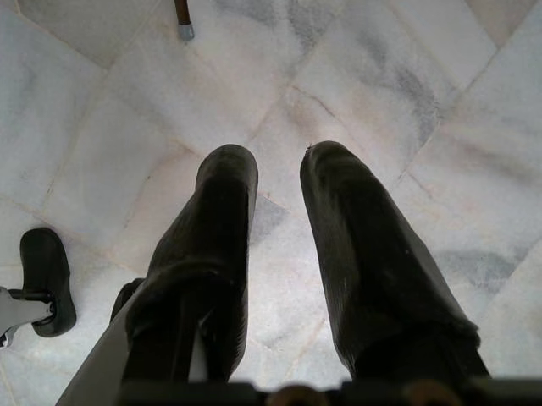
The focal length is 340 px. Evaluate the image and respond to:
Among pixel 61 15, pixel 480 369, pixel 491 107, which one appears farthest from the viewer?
pixel 491 107

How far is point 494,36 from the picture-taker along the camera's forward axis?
65.5 centimetres

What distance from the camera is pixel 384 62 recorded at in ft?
2.088

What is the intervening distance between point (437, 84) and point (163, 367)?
2.388 feet

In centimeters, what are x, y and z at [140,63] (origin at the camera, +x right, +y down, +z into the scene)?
(-22.0, -23.5, 59.3)

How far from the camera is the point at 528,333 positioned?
714 millimetres

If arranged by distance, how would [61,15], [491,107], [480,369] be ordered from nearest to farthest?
[480,369], [61,15], [491,107]

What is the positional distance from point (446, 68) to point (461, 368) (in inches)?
28.50

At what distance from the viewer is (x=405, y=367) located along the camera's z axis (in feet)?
0.225

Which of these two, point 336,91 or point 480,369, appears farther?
point 336,91

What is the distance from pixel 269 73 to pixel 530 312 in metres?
0.733

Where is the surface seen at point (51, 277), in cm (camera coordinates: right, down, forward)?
(-36.1, 13.2, 57.2)

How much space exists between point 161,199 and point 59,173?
178mm

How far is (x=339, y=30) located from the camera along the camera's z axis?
2.048 ft

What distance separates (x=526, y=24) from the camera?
660 mm

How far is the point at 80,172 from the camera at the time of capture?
1.957 feet

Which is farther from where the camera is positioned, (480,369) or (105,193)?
(105,193)

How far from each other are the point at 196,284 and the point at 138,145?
57.7cm

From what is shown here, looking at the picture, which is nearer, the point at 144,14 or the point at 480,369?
the point at 480,369

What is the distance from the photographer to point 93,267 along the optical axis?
60.9 centimetres

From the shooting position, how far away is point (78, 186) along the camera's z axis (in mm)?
598

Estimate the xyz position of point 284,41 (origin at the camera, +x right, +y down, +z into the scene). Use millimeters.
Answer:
(34, -285, 616)

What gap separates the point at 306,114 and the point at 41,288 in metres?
0.541
